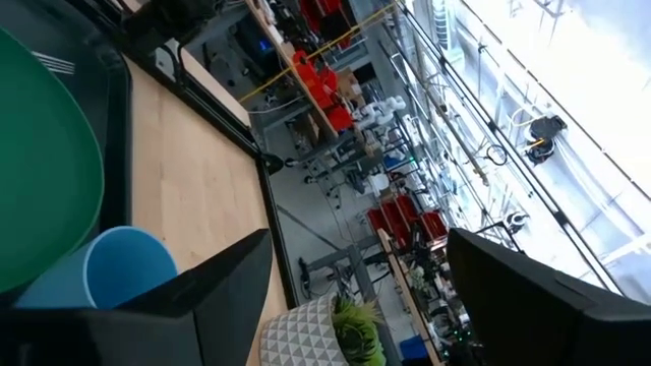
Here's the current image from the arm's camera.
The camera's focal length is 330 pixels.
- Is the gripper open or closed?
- It is open.
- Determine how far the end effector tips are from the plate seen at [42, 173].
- around 0.318 m
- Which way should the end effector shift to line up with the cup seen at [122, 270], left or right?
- left
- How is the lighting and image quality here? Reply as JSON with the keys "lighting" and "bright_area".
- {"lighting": "uneven, with a very bright ceiling area and darker foreground", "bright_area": "upper right"}
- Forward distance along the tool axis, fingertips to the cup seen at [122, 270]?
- around 0.123 m
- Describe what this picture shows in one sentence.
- A tilted view from a gripper's camera shows a green plate, a blue cup and a potted plant by a wooden tabletop, with a cluttered workshop or lab full of red bins in the background.
